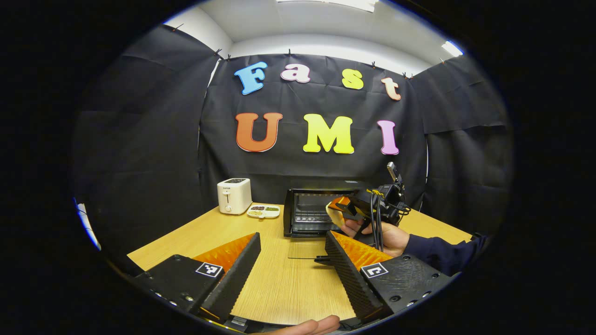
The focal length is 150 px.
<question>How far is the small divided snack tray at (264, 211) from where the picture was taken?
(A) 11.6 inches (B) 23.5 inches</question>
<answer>B</answer>
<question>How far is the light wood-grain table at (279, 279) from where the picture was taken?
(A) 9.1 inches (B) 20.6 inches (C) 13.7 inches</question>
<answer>A</answer>
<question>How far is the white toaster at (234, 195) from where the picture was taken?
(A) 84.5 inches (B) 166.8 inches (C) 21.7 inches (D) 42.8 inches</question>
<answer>C</answer>
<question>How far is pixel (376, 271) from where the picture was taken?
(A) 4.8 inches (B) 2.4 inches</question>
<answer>B</answer>
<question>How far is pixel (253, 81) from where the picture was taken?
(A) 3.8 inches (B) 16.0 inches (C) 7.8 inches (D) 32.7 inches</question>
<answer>D</answer>
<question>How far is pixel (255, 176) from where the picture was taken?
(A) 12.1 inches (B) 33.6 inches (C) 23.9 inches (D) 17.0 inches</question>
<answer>B</answer>
